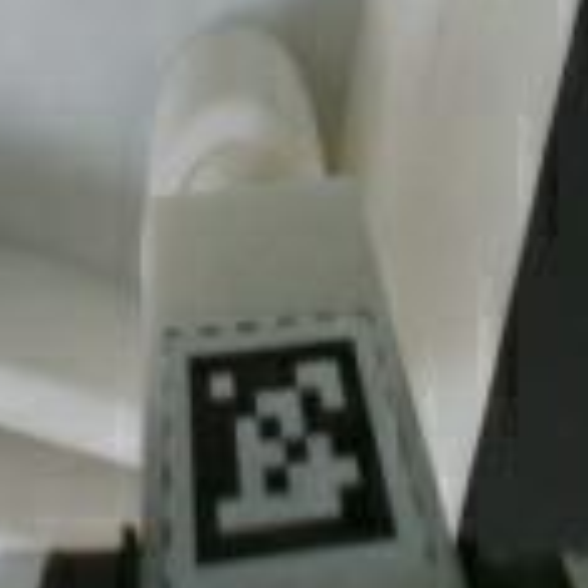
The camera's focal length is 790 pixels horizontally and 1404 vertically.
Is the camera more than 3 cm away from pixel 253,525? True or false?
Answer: True.
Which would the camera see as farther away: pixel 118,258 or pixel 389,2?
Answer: Pixel 118,258.
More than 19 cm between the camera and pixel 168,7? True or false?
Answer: False.
